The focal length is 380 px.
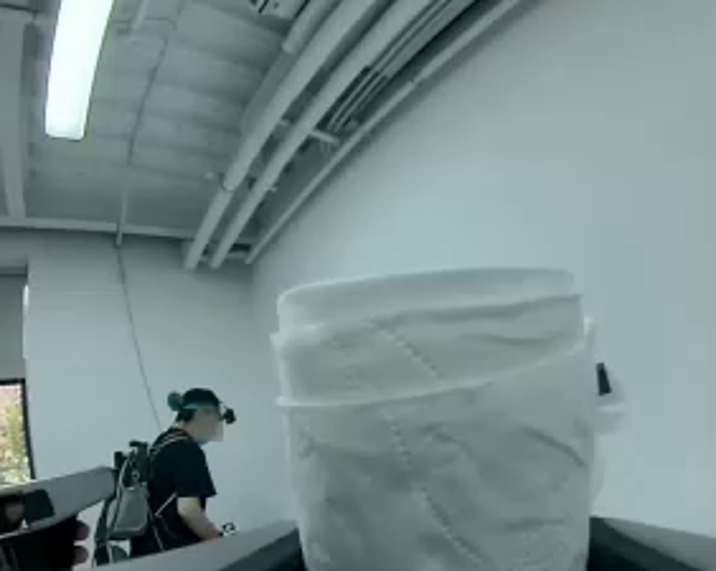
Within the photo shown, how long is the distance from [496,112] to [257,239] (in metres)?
2.20

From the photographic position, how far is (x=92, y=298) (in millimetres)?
2612

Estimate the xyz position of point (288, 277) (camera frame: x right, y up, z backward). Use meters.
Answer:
(-0.499, 0.056, -2.784)

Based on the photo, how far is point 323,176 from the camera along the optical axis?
2.31 meters

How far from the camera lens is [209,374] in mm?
2810

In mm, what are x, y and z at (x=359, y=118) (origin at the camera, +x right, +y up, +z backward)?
(-15, 917, -2059)

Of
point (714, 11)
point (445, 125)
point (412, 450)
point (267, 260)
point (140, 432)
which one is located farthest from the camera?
point (267, 260)

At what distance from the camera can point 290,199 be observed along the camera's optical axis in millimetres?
2753

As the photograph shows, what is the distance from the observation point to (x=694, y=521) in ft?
2.44

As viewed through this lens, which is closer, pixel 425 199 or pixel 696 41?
pixel 696 41

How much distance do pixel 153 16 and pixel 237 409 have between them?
97.72 inches

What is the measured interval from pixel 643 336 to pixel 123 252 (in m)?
3.28

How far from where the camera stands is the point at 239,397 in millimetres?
2845

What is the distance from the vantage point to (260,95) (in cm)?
208.0

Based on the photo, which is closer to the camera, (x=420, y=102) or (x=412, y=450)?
(x=412, y=450)

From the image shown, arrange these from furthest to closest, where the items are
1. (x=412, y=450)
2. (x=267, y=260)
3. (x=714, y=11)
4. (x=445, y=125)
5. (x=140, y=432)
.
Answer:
(x=267, y=260) → (x=140, y=432) → (x=445, y=125) → (x=714, y=11) → (x=412, y=450)

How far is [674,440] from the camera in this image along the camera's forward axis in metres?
0.84

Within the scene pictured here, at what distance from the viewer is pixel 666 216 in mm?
911

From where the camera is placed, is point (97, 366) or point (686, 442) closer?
point (686, 442)

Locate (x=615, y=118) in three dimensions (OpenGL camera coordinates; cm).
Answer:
(82.6, 58.9, -104.9)

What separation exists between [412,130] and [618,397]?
1.51m

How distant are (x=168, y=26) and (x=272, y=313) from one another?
1.96 m

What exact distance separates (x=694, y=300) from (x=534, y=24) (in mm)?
1248
